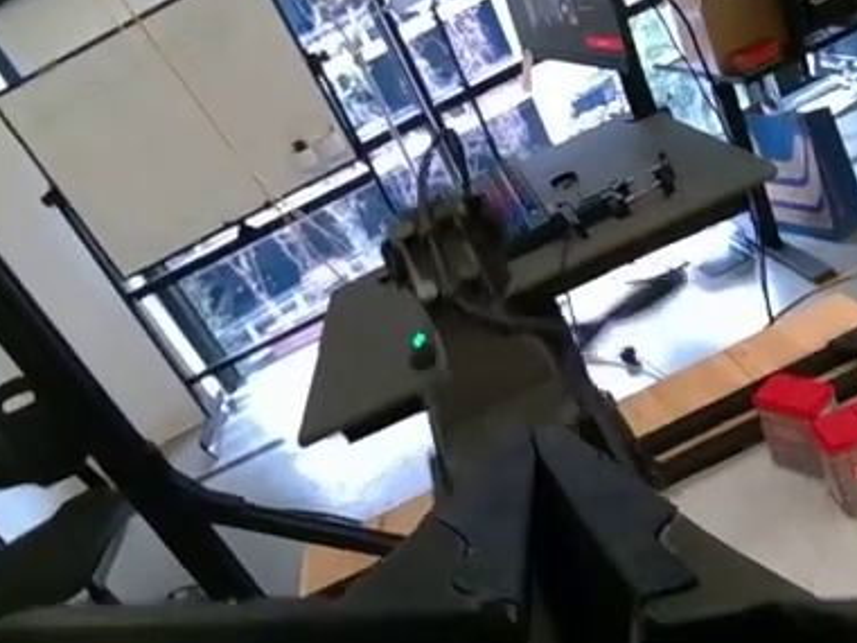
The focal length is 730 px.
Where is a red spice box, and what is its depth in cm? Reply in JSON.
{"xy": [792, 400], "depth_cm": 67.3}
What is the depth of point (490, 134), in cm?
352.6
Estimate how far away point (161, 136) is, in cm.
328.6
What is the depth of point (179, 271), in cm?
351.4
